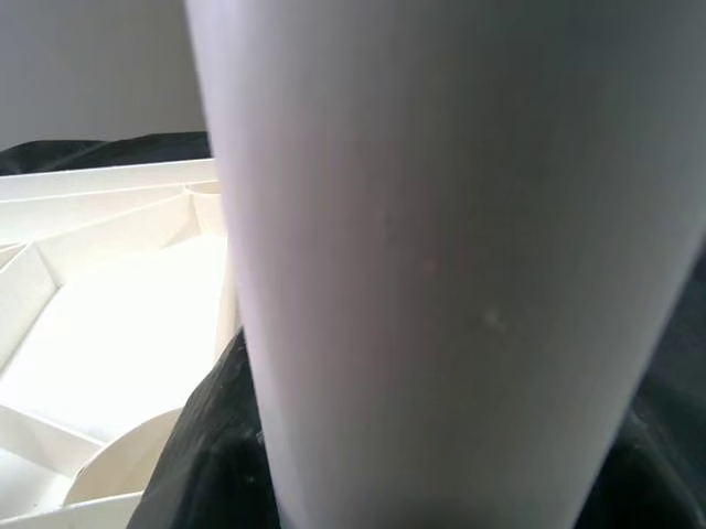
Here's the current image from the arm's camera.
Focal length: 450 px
The point at (190, 412) is how far from the camera? Answer in centimeters. No need to be exact. Digits only. Answer: 7
Depth to the point at (260, 154), please. Answer in centimeters. No need to be exact. Digits only. Answer: 5
distance camera the point at (537, 198)
Answer in centimeters. No need to be exact. Digits only. Answer: 4
Quick sanity check: the point at (458, 176) more than 2 cm out from the camera? Answer: yes
The point at (576, 345) is how far from the camera? Answer in centimeters. No need to be exact. Digits only. Answer: 5
For this image, determine the depth of the point at (524, 269). Answer in centimeters. No need to be exact. Digits only. Answer: 5
How long would a straight line from the point at (458, 176) to the point at (260, 154) be? Answer in centimeters. No need to be exact. Digits only. Answer: 2
I need to know: is the point at (419, 96) over 2.9 cm from the camera? Answer: yes
